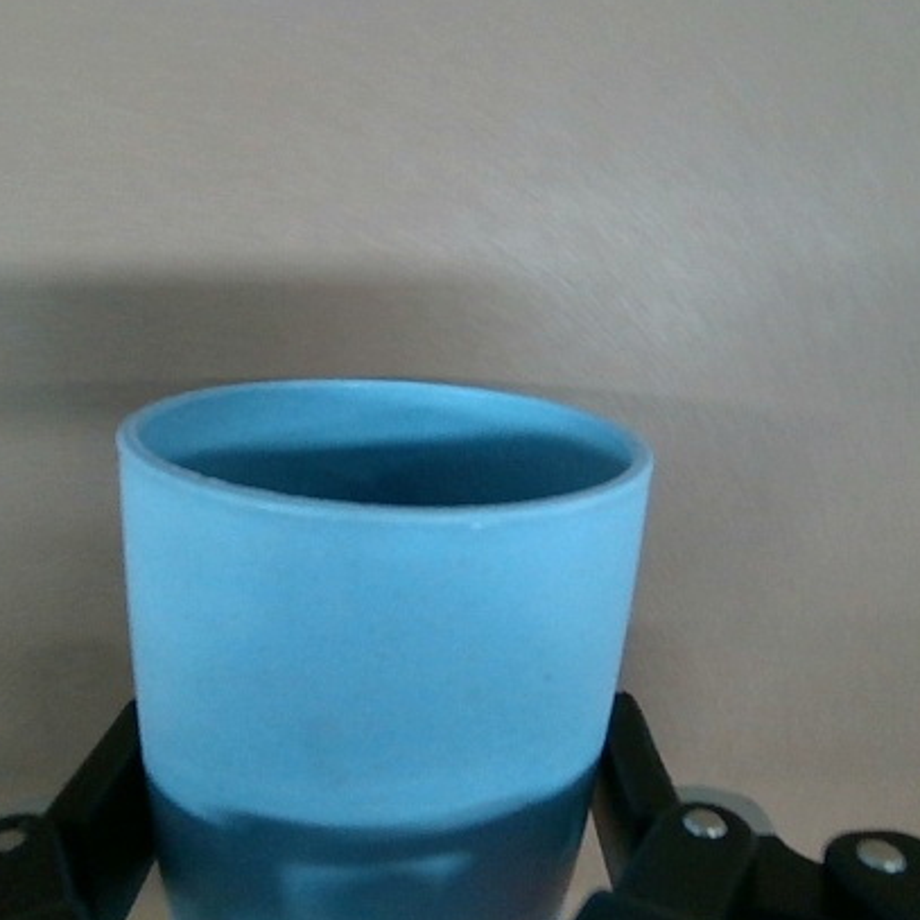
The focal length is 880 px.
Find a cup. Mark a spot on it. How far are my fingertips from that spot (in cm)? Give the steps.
Where the fingertips would meet: pixel (382, 726), depth ≈ 16.4 cm
Cup: pixel (380, 573), depth ≈ 10.1 cm
Ahead = object depth - fingertip depth = 10.1 - 16.4 = -6.3 cm
Right of the fingertips ≈ 0.4 cm
Down from the fingertips ≈ -4.1 cm
Distance = √(ahead² + right² + down²) = √((-6.3)² + 0.4² + (-4.1)²) = 7.5 cm
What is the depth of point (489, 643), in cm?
10.7
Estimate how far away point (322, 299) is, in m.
0.172
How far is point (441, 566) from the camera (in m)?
0.101
